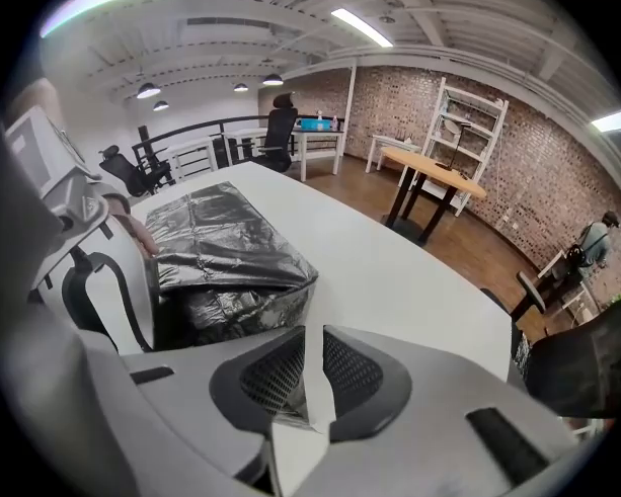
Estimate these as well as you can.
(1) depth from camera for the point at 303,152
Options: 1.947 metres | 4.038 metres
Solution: 1.947 metres
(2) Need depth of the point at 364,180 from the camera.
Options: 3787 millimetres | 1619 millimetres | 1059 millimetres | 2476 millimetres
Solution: 2476 millimetres
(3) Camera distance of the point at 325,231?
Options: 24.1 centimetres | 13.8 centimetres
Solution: 24.1 centimetres
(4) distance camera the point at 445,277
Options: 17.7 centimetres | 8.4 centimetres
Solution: 17.7 centimetres
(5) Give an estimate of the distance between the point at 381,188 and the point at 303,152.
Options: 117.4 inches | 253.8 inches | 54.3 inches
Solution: 54.3 inches
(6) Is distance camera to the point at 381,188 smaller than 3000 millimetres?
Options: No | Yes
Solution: Yes
